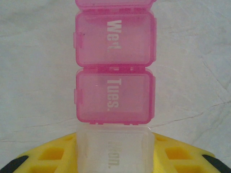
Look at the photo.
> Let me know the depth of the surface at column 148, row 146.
7.3 cm.
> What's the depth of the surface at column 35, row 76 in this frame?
13.4 cm.
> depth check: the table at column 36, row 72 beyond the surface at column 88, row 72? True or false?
True.
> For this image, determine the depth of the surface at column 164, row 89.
14.2 cm.
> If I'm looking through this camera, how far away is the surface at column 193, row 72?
14.4 cm.
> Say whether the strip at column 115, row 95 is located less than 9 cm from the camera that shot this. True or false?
True.
